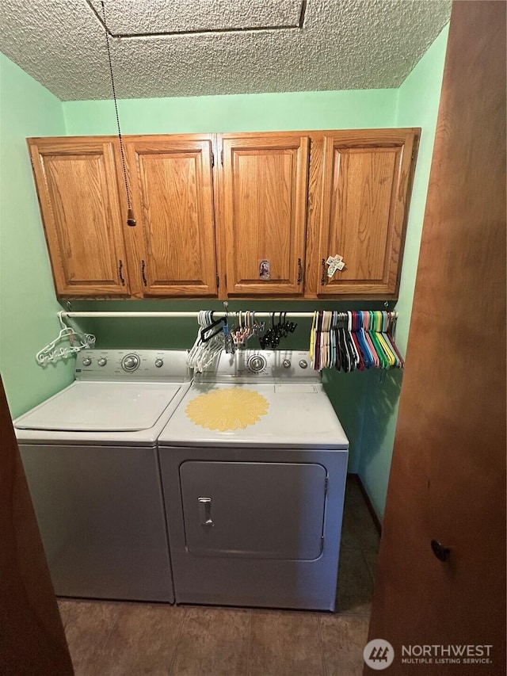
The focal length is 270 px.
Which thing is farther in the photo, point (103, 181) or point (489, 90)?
point (103, 181)

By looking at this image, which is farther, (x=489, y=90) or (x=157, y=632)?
(x=157, y=632)

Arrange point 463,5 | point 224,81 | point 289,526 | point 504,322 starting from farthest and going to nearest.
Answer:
point 224,81
point 289,526
point 463,5
point 504,322

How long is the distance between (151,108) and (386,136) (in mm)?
1387

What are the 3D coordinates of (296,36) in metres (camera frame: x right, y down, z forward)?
(0.19, -1.35, 1.21)

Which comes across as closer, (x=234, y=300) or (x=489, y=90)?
(x=489, y=90)

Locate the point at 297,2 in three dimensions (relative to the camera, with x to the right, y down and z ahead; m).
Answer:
(0.17, -1.32, 1.06)

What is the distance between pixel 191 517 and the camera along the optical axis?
127 cm

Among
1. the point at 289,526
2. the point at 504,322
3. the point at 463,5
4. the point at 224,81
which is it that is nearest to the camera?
the point at 504,322

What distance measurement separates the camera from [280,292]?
5.08 feet

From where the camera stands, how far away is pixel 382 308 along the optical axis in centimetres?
183

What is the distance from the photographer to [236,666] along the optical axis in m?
1.21

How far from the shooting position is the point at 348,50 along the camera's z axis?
50.6 inches

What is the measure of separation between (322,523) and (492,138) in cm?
144

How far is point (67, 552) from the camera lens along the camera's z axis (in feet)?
4.47

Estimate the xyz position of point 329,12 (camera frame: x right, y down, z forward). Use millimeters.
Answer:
(309, -1330, 1103)

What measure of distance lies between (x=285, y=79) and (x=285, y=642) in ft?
9.42

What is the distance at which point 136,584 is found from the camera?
55.1 inches

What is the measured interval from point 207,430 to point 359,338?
100cm

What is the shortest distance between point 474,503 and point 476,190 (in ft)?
1.94

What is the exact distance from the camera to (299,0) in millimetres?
1053

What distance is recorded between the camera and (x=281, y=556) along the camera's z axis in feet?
4.29

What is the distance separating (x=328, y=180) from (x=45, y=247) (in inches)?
63.2
